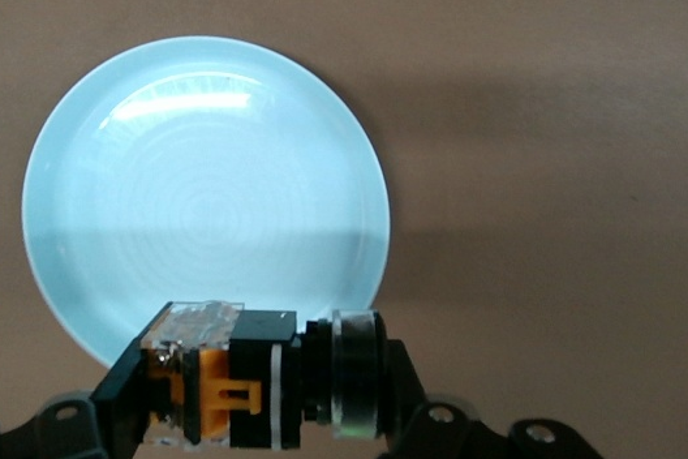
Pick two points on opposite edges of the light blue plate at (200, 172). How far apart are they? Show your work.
Actual size ≈ 17.9 cm
Edge pixels: (24, 225), (374, 153)
Size in the image = √((374 - 24)² + (225 - 153)²) = 357 px
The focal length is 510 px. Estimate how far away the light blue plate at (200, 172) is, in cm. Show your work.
Distance = focal length × actual size / size in the image = 510 × 17.9 / 357 = 25.6 cm
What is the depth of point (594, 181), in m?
0.258
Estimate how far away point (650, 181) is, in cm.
25.7
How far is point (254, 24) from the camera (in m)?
0.251
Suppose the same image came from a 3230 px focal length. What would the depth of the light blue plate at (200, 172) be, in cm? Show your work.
Distance = focal length × actual size / size in the image = 3230 × 17.9 / 357 = 162.0 cm
